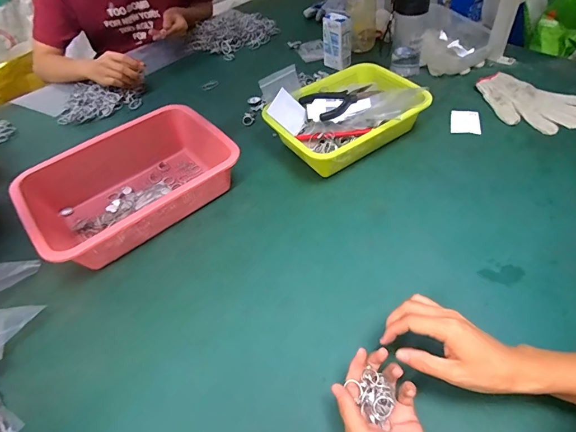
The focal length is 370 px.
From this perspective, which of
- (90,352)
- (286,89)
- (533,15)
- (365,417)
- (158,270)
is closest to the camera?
(365,417)

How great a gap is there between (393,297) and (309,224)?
0.17m

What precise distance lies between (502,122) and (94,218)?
0.75m

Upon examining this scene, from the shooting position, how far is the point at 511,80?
74.2cm

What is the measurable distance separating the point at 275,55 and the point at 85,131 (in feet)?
1.63

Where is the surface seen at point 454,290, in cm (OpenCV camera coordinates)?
(22.2, 10.0, 47.4)

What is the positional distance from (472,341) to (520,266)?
20.3 cm

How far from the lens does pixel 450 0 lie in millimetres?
2080

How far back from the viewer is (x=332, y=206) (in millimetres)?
584

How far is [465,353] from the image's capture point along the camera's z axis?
0.32 metres

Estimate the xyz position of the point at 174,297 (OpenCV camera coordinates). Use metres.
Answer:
(-0.167, 0.121, 0.557)

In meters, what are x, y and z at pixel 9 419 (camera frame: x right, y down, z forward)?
(-0.310, 0.228, 0.434)

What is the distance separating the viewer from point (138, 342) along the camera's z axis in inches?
20.08

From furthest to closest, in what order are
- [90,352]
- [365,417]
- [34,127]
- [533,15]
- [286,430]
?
[533,15], [34,127], [90,352], [286,430], [365,417]

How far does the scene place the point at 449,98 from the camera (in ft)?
2.45

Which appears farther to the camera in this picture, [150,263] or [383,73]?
[383,73]

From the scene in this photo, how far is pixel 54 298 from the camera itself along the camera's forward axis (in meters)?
0.53

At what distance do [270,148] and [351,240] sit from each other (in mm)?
261

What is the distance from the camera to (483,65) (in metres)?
0.82

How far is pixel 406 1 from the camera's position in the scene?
2.380 ft

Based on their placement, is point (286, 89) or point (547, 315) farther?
point (286, 89)

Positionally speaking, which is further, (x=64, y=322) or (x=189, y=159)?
(x=189, y=159)

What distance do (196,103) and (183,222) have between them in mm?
337
